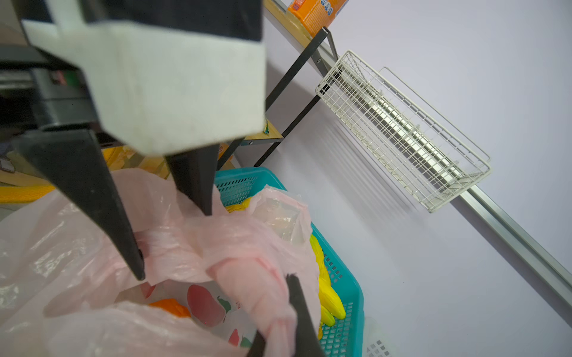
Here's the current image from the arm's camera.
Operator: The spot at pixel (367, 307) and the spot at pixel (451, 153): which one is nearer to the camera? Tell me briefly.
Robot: Pretty sure it's the spot at pixel (451, 153).
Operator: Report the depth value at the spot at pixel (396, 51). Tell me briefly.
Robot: Roughly 442mm.
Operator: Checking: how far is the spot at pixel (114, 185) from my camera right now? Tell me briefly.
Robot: 90mm.
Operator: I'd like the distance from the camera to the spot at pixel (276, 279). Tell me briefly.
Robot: Somewhere near 81mm.
